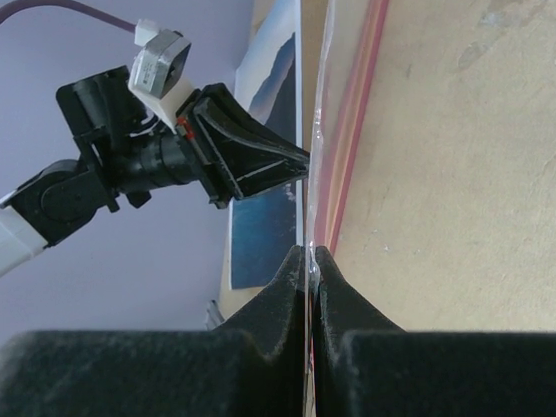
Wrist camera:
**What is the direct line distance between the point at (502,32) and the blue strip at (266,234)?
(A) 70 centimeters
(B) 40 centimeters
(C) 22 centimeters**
B

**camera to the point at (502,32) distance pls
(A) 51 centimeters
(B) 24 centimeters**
B

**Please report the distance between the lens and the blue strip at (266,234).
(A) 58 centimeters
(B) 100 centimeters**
A

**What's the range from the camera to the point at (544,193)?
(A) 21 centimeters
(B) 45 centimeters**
A

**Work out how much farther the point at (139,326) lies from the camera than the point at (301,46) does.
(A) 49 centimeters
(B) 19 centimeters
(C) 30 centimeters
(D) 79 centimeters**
C

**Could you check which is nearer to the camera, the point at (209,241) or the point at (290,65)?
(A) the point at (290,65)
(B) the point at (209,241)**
A

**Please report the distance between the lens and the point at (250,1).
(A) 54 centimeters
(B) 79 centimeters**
B

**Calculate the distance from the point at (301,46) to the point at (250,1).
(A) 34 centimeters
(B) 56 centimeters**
A

